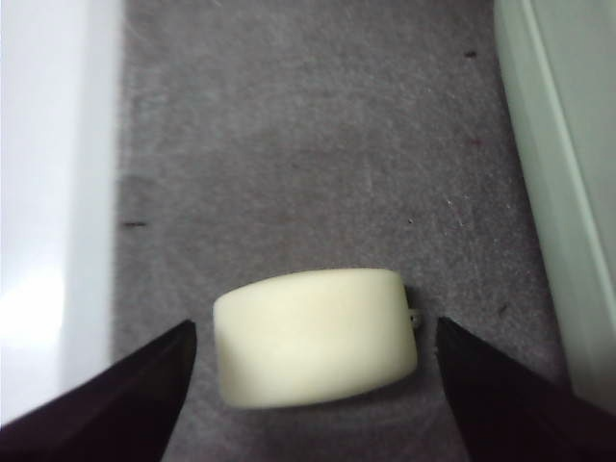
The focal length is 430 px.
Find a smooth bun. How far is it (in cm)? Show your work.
Position in the image: (315, 335)
Edge pixels: (311, 270), (324, 402)
Span in pixels = sqrt((324 - 311)^2 + (402 - 270)^2) = 133 px
Real span ≈ 3.6 cm
Depth = focal length * real span / span in pixels = 430 * 3.6 / 133 = 11.6 cm
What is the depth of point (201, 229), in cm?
16.8
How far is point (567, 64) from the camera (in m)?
0.114
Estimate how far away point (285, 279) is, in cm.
12.8
